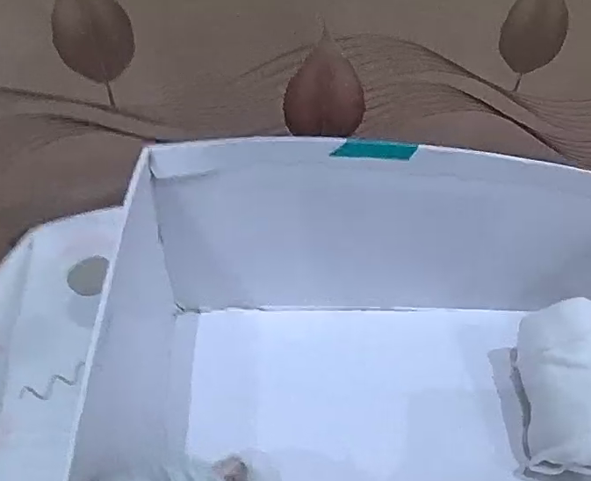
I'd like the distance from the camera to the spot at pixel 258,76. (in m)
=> Roughly 0.348 meters from the viewpoint.
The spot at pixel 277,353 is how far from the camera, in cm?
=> 29.0 centimeters from the camera.
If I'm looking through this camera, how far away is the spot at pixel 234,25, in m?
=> Depth: 0.318 meters.
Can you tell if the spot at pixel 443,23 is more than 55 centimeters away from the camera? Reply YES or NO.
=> NO
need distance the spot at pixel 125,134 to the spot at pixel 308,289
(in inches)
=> Approximately 6.9 inches.
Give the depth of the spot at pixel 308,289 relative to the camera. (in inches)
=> The camera is 11.9 inches from the spot at pixel 308,289.
